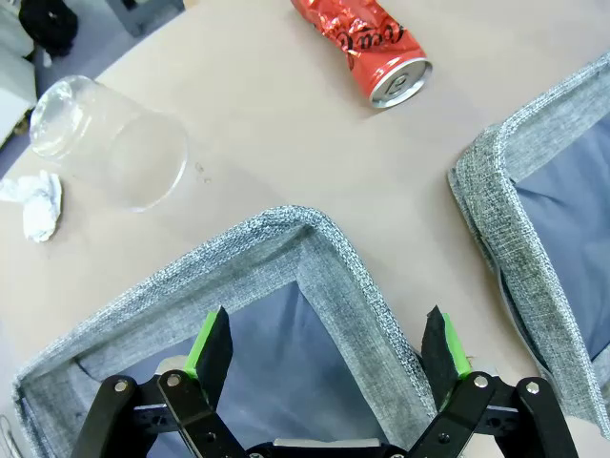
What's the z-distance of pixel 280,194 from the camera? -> 9.8 in
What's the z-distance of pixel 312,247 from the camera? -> 8.8 in
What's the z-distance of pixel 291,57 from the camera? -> 10.2 in
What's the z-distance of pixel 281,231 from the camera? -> 6.6 in
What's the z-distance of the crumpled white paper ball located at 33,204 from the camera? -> 10.3 in
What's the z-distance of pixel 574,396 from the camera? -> 6.1 in
